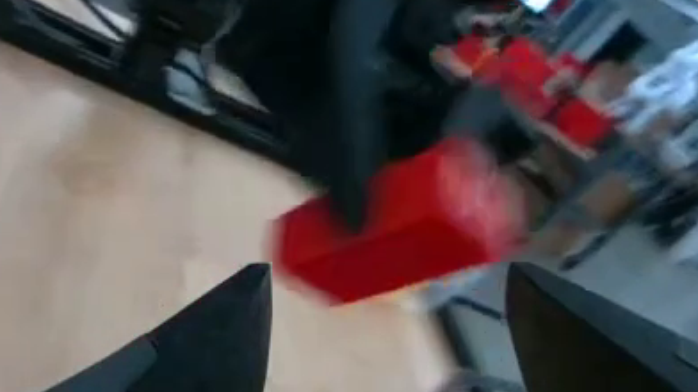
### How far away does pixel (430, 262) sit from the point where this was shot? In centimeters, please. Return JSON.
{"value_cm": 15.2}

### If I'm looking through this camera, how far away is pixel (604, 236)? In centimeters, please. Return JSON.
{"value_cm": 386.4}

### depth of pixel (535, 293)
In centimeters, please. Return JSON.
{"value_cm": 9.4}

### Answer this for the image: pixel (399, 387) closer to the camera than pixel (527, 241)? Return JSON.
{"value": true}

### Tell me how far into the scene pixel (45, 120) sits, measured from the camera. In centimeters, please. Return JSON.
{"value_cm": 47.7}

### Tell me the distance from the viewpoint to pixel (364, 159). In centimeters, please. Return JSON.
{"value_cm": 15.7}

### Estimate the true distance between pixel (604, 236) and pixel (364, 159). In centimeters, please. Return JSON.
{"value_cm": 408.0}

